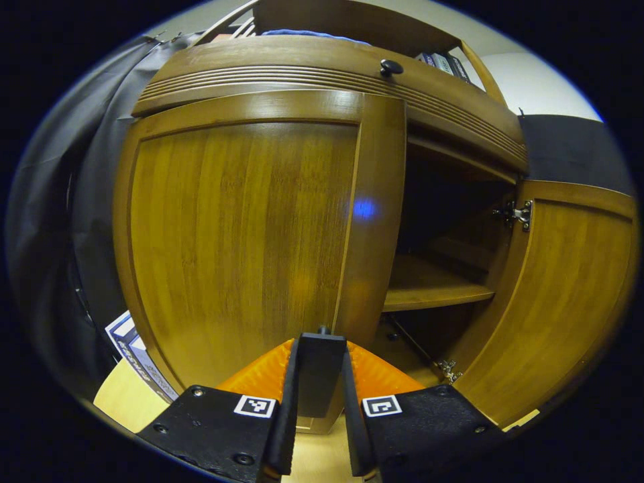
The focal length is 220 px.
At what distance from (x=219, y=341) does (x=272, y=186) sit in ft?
0.560

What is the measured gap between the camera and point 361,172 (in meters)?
0.135

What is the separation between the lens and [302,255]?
0.157 metres

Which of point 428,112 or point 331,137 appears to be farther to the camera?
point 428,112

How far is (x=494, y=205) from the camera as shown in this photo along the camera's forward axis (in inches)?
10.98

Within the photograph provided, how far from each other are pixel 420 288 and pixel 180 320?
1.009 ft

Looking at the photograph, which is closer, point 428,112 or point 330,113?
point 330,113

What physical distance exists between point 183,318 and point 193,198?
133 millimetres

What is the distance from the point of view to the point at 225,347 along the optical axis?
0.570 ft

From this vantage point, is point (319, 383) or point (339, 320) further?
point (339, 320)

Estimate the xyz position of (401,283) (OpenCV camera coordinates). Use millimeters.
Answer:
(119, 71, 299)

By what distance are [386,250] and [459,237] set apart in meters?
0.330

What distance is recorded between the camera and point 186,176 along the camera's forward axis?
141 millimetres

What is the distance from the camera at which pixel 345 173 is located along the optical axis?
141 millimetres

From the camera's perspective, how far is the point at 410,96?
165mm

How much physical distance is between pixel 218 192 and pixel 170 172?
0.185 ft

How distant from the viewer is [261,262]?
0.157 meters

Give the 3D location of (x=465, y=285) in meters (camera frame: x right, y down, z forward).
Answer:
(0.239, 0.083, 0.294)

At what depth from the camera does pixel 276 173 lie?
0.141 meters

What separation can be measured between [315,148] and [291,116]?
0.034 m

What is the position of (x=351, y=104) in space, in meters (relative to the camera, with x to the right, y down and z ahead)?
(0.022, -0.112, 0.125)
